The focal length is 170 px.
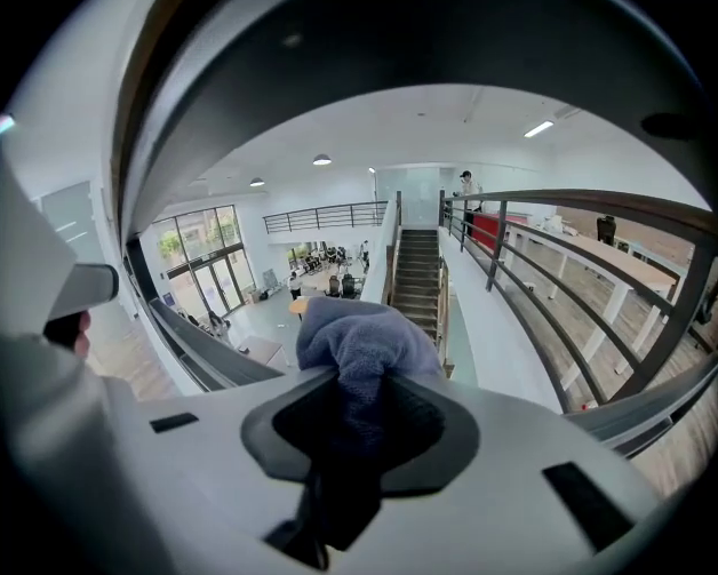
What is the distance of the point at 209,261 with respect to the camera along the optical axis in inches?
220.08

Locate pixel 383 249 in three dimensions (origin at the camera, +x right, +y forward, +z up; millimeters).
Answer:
(563, 3871, 865)

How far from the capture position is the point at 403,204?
6.771 meters

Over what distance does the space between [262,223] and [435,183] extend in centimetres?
804.4

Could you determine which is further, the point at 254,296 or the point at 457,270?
the point at 254,296

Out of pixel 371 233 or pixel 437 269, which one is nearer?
pixel 437 269

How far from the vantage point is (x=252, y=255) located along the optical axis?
7.238m

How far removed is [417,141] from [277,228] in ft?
22.338

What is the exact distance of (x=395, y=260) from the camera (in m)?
4.988

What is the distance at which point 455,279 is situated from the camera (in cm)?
256.7

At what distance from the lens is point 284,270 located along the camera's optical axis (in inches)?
362.79

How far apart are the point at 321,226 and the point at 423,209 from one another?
430.0cm

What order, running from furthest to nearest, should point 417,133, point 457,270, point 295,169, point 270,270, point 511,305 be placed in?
point 270,270 > point 295,169 > point 417,133 > point 457,270 > point 511,305

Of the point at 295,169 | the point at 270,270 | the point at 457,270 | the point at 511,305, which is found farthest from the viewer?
the point at 270,270

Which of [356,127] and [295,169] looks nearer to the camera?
[356,127]

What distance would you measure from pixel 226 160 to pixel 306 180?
3125 mm

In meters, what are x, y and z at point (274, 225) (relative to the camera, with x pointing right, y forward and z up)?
(-4.009, 7.490, 2.928)

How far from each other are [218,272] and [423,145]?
29.075 ft

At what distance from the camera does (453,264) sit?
2.873m

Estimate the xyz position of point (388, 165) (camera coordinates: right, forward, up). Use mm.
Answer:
(962, 4950, 4055)

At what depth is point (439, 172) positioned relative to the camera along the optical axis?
5.800 meters

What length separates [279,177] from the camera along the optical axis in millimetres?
6309

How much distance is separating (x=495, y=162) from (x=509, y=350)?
233.83 inches
